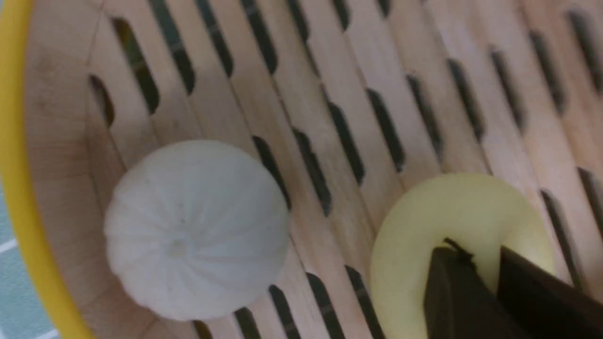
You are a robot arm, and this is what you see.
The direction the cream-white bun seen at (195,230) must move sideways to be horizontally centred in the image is right.
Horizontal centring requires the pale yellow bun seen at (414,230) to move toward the left.
